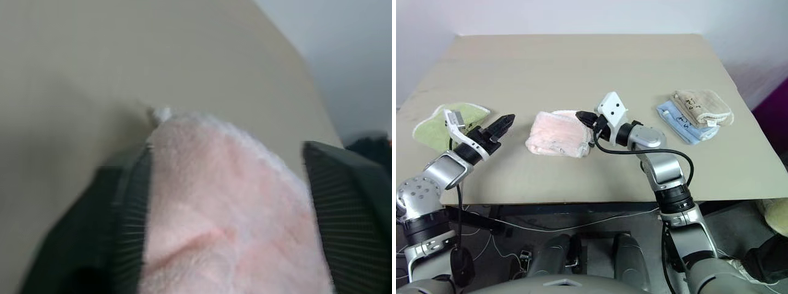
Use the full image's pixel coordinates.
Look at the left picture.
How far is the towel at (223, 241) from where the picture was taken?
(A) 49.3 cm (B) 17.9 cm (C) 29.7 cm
B
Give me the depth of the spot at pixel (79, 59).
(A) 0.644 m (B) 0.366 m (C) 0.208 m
C
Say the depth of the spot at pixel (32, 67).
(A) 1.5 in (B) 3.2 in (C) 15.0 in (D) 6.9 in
D
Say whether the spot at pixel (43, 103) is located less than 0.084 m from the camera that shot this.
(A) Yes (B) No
B
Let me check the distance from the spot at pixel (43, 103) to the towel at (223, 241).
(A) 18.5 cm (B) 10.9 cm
B
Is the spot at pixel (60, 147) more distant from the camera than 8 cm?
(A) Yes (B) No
A
